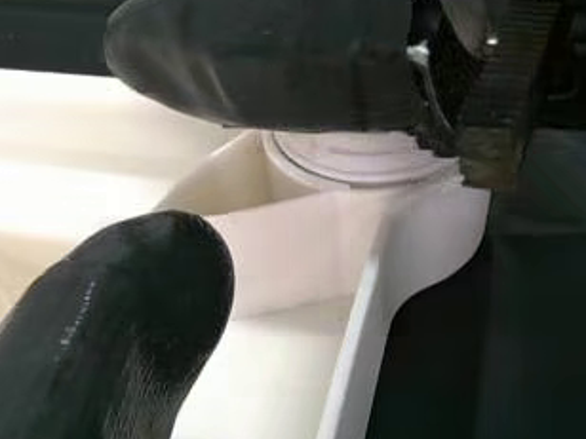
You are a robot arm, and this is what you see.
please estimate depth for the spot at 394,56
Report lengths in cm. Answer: About 11.2 cm from the camera.
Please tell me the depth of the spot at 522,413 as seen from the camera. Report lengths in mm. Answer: Roughly 162 mm from the viewpoint.
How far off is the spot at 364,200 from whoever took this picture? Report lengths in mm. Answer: About 165 mm from the camera.
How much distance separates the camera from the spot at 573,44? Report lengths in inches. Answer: Roughly 4.5 in from the viewpoint.
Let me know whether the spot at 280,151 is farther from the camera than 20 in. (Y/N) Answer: N
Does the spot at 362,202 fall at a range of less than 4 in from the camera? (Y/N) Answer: N
